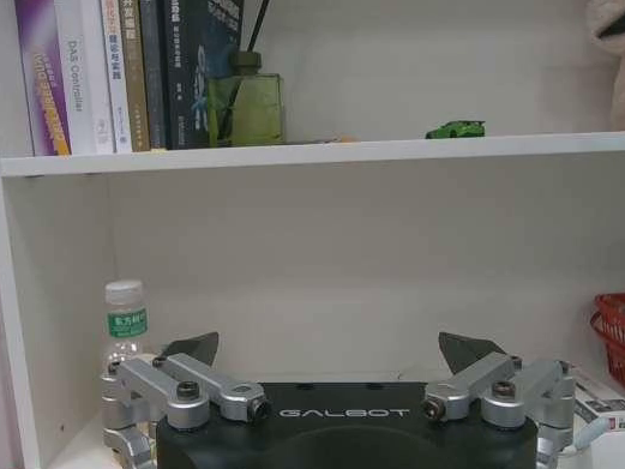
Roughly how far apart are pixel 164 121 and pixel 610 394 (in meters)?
0.637

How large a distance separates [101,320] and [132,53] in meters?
0.379

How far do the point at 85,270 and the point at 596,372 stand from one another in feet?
2.459

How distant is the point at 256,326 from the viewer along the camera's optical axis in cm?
73.9

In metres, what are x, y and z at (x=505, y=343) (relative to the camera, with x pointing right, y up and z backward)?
(0.299, -0.169, -0.735)

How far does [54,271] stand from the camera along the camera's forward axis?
21.95 inches

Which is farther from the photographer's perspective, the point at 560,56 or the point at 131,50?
the point at 560,56

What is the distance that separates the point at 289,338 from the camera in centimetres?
74.0

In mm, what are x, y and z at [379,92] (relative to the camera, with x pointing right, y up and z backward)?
(97, 204, -682)

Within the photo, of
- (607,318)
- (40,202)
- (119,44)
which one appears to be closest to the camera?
(119,44)

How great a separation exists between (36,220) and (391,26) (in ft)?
1.727

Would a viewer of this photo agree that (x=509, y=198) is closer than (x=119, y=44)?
No

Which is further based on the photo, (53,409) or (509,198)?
(509,198)

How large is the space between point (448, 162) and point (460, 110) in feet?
0.247

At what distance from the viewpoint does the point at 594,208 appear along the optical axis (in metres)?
0.704

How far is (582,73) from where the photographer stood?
0.674 m

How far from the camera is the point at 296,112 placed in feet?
2.257

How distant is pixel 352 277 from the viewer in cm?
72.4

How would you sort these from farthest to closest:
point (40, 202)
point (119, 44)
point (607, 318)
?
point (607, 318)
point (40, 202)
point (119, 44)

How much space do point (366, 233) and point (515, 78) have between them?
307 millimetres

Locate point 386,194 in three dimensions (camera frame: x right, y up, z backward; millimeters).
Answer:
(110, 59, -705)

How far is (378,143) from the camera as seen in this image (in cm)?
45.7

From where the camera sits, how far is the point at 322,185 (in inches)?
27.72
